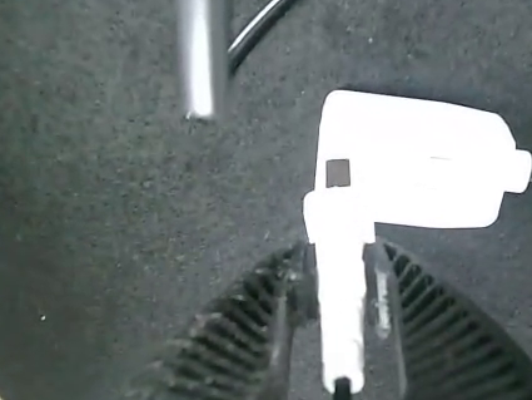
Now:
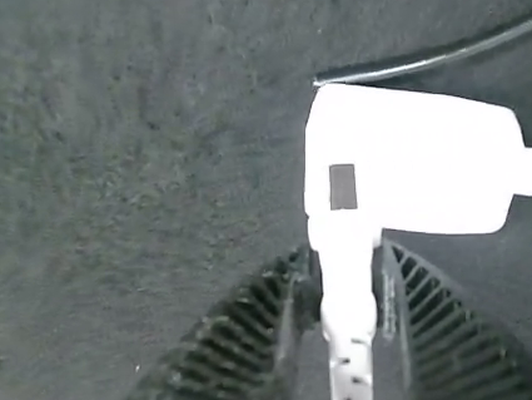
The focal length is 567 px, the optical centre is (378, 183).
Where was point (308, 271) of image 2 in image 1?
on the gripper
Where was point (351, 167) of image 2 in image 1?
moved
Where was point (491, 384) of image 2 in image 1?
on the gripper
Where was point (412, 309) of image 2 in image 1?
on the gripper
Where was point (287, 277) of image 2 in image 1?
on the gripper
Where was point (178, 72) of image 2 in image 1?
out of view
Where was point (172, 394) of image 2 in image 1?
on the gripper
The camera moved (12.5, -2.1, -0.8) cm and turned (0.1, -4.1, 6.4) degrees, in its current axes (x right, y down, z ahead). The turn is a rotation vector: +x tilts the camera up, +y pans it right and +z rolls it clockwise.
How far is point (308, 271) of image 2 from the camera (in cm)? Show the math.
In image 1: it moves with the camera, so can't triangulate
Depth: about 12.2 cm
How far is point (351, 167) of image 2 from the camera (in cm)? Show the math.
In image 1: it moved, so can't triangulate
Depth: about 12.1 cm
